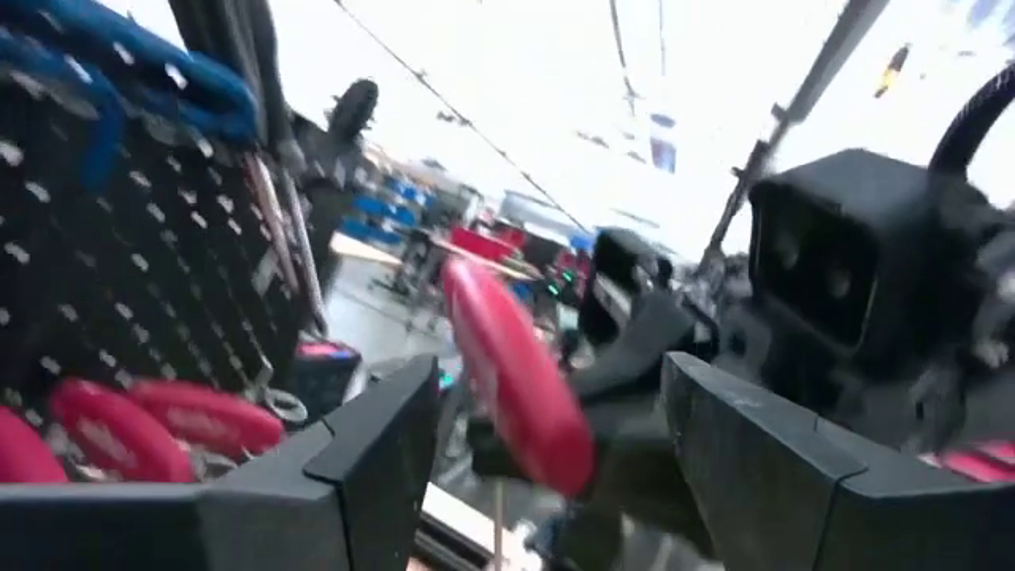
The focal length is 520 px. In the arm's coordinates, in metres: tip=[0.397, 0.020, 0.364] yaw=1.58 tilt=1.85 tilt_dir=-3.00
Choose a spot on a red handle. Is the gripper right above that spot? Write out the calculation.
Red handle: pixel (508, 373)
Spot straight below the gripper: (542, 415)
Error right in the image ≈ -0.010 m
Error up in the image ≈ 0.006 m
Image right, in the arm's axes = (cos(yaw), sin(yaw)) = (cos(1.58), sin(1.58)) = (-0.009, 1.000)
Image up, in the arm's axes = (-sin(yaw), cos(yaw)) = (-1.000, -0.009)
Move = error right · image right + error up · image up = -0.010 · (-0.009, 1.000) + 0.006 · (-1.000, -0.009) = (-0.006, -0.010) m
Goal = tip + move = (0.397, 0.020) + (-0.006, -0.010) = (0.391, 0.010) m
Distance to move = √((-0.006)² + (-0.010)²) = 0.012 m
Lined up (within 0.02 m)? 0.012 < 0.02, so yes
